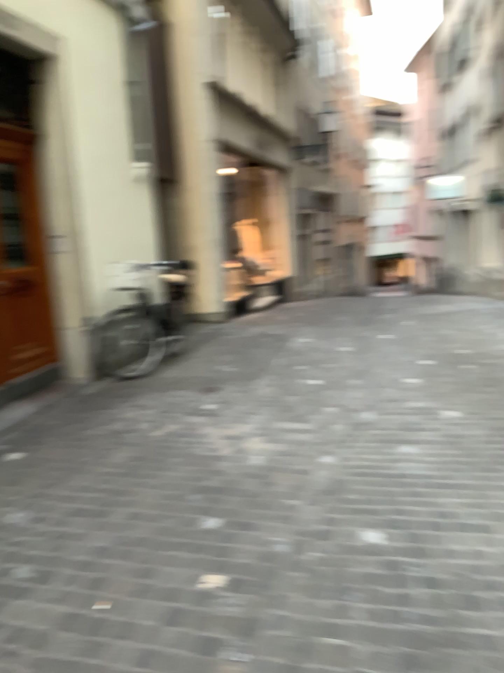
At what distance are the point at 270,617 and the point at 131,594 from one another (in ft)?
1.85

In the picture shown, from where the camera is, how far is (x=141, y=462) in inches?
136

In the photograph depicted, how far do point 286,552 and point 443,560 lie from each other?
656mm

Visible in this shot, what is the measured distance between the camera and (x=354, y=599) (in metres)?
2.14

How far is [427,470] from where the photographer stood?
3158mm

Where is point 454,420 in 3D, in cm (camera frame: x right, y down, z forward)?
(139, 59, 391)

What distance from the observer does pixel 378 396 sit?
15.0 feet

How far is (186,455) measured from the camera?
356 cm

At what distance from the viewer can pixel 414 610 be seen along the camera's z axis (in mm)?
2064

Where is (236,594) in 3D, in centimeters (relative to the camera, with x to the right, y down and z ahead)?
(-7, 101, 221)

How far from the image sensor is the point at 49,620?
2094 mm

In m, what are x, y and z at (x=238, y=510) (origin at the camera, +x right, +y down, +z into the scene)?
(-0.07, 0.88, 2.84)

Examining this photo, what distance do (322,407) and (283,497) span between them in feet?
4.93

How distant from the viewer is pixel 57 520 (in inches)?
110

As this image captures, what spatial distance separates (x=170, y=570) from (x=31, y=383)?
3113 mm

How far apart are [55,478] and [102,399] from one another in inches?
60.3

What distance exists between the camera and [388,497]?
2893 millimetres
